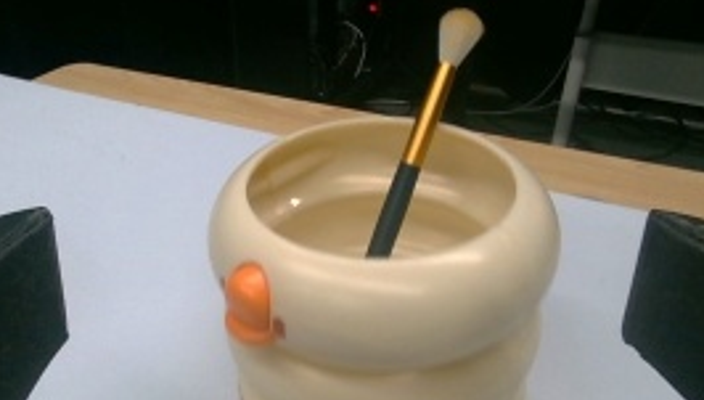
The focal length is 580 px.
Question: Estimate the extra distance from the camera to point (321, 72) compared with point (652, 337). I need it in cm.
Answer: ~166.5 cm

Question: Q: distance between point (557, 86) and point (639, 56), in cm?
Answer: ~34.5 cm

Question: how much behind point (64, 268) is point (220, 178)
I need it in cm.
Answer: ~7.6 cm

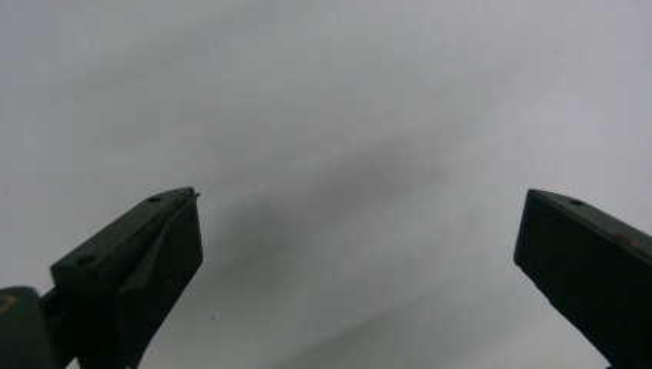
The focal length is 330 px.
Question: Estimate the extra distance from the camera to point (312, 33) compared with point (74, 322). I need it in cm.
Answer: ~6.0 cm

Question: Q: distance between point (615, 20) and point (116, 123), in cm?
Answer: ~19.3 cm

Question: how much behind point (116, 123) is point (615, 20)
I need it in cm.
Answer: ~2.3 cm

